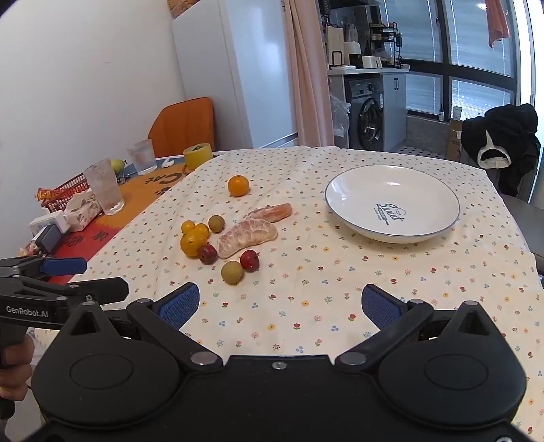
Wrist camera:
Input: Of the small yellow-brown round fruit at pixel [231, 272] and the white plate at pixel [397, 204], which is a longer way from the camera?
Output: the white plate
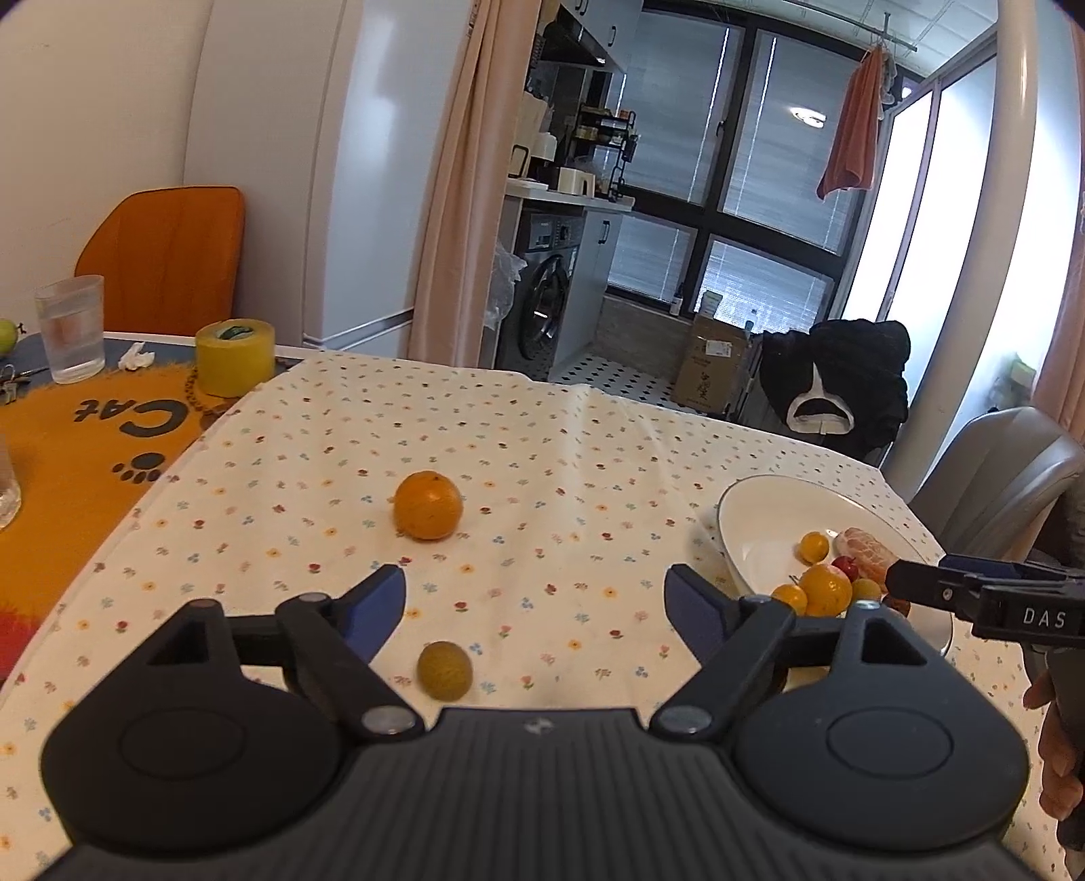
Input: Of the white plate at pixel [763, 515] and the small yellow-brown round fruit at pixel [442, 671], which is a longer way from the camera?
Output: the white plate
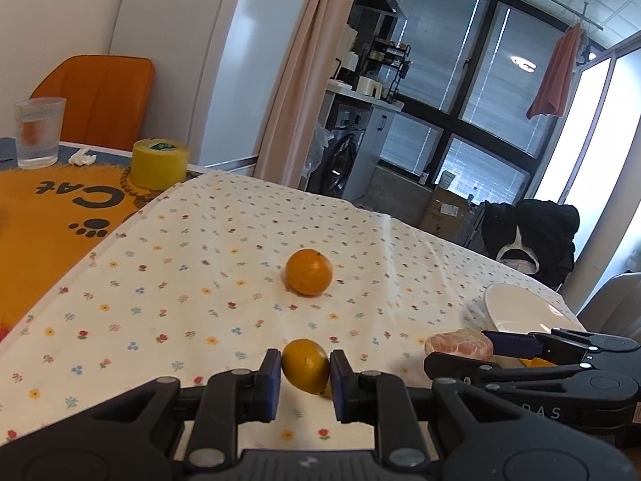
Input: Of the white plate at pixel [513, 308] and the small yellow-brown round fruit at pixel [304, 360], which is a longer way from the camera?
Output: the white plate
